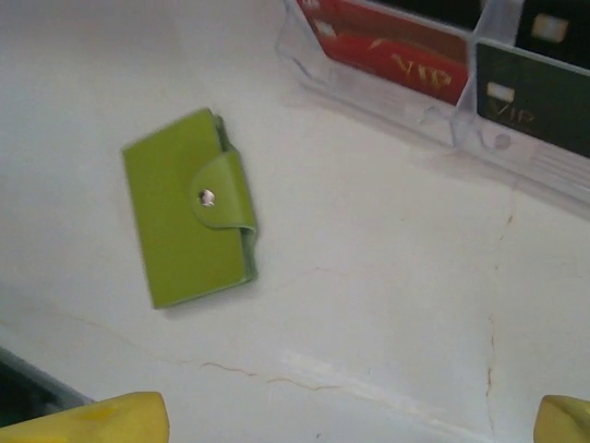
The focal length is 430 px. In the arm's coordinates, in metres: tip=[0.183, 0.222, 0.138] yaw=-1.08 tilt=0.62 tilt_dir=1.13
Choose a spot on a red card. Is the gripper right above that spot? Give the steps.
Red card: pixel (387, 38)
Where the gripper would land: (451, 336)
Error right in the image ≈ -0.021 m
Error up in the image ≈ 0.131 m
Image right, in the arm's axes = (cos(yaw), sin(yaw)) = (cos(-1.08), sin(-1.08)) = (0.471, -0.882)
Image up, in the arm's axes = (-sin(yaw), cos(yaw)) = (0.882, 0.471)
Move = error right * image right + error up * image up = -0.021 * (0.471, -0.882) + 0.131 * (0.882, 0.471) = (0.106, 0.080) m
Goal = tip + move = (0.183, 0.222) + (0.106, 0.080) = (0.289, 0.302) m
Distance to move = sqrt(0.106^2 + 0.080^2) = 0.133 m
Lined up (within 0.02 m)? 0.133 >= 0.02, so no
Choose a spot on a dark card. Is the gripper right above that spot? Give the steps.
Dark card: pixel (589, 109)
Where the gripper would land: (451, 336)
Error right in the image ≈ 0.055 m
Error up in the image ≈ 0.091 m
Image right, in the arm's axes = (cos(yaw), sin(yaw)) = (cos(-1.08), sin(-1.08)) = (0.471, -0.882)
Image up, in the arm's axes = (-sin(yaw), cos(yaw)) = (0.882, 0.471)
Move = error right * image right + error up * image up = 0.055 * (0.471, -0.882) + 0.091 * (0.882, 0.471) = (0.106, -0.006) m
Goal = tip + move = (0.183, 0.222) + (0.106, -0.006) = (0.289, 0.216) m
Distance to move = sqrt(0.106^2 + (-0.006)^2) = 0.106 m
Lined up (within 0.02 m)? 0.106 >= 0.02, so no
